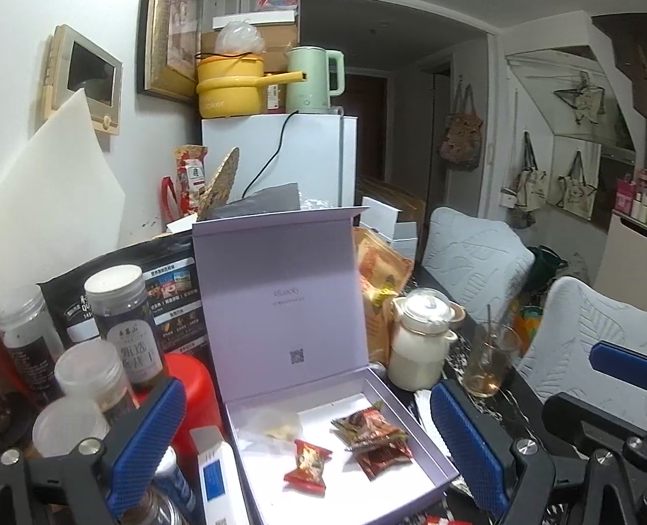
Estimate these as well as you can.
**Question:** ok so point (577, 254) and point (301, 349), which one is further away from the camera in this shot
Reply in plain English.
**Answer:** Point (577, 254) is deeper.

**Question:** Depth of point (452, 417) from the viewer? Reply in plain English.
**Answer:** About 9 cm from the camera.

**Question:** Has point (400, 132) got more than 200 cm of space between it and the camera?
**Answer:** yes

